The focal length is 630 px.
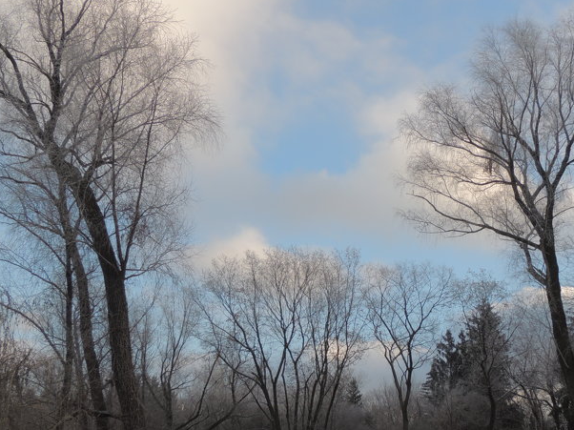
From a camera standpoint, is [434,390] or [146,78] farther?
[434,390]

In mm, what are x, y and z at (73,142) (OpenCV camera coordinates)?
(-4182, -1409, 12985)

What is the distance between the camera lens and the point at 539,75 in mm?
16925

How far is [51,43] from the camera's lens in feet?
48.1

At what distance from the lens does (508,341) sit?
103 feet

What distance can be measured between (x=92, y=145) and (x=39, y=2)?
4.00 metres

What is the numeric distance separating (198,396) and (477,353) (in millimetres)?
14666

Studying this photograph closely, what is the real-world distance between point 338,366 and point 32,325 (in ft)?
87.8

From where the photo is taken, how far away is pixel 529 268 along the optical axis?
665 inches

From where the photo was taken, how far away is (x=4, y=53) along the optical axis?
14740 mm

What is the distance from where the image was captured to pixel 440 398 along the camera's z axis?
119ft

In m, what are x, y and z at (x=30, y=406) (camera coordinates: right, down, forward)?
(-2.44, 1.83, 6.15)

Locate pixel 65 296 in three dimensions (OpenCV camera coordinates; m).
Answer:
(-5.15, 1.93, 15.15)

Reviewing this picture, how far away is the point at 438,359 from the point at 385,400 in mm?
5579

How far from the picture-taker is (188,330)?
1195 inches

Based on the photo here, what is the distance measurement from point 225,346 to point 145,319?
5665 millimetres

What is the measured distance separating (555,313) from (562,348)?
91 cm

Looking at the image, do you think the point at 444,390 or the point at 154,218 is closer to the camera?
the point at 154,218

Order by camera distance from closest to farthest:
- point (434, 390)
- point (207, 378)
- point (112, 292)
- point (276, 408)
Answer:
point (112, 292) → point (207, 378) → point (276, 408) → point (434, 390)

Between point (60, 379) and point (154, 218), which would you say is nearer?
point (60, 379)

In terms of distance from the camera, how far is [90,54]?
1358cm

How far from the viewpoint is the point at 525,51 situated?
673 inches

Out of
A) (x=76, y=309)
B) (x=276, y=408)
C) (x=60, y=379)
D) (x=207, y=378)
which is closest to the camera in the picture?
(x=60, y=379)
